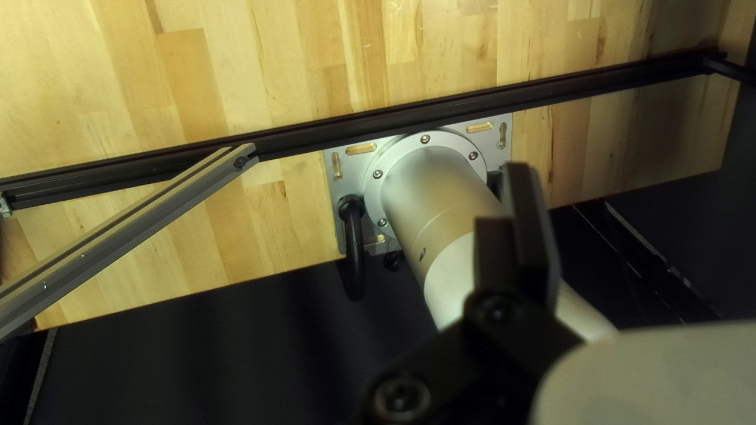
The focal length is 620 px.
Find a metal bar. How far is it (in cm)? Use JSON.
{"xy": [91, 178], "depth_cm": 49.8}
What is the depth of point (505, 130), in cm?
61.6
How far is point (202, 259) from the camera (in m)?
0.583
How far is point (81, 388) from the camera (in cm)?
78.1
